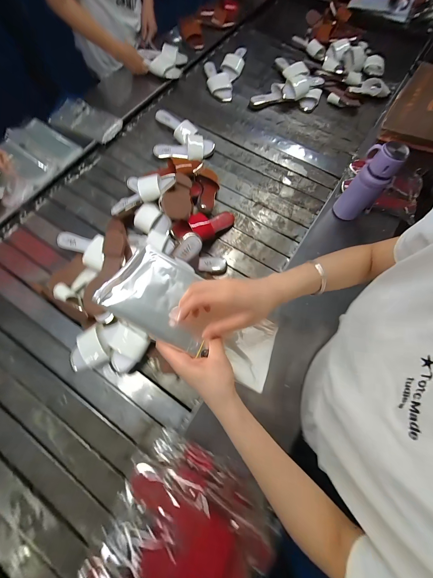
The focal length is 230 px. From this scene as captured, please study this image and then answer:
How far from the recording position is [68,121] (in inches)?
33.96

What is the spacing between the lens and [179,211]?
0.624 metres

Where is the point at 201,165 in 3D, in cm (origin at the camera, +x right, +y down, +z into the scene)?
(-5.6, -45.3, 81.7)

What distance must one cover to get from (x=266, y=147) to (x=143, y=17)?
0.792 m

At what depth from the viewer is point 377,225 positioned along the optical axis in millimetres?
731

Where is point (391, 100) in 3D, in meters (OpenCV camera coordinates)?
(0.718, -0.774, 0.912)

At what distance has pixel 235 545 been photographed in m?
0.375

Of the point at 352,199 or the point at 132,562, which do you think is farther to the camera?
the point at 352,199

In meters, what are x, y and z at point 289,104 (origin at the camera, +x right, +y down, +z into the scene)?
(0.300, -0.755, 0.911)

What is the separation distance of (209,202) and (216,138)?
326 millimetres

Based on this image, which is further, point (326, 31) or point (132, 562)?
point (326, 31)

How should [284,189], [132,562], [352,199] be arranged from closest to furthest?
[132,562] → [352,199] → [284,189]

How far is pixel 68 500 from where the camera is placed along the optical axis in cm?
53.0

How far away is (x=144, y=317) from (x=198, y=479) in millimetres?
338

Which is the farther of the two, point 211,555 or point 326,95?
point 326,95

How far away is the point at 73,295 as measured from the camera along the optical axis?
59.6cm

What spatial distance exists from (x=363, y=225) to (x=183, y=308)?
28.45 inches

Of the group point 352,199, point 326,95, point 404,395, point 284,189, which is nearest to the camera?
point 404,395

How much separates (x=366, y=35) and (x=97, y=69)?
123.8 centimetres

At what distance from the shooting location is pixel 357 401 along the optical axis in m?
0.276

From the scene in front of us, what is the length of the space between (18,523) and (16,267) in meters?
0.645

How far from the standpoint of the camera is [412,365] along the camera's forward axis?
227 millimetres

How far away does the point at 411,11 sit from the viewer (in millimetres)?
982
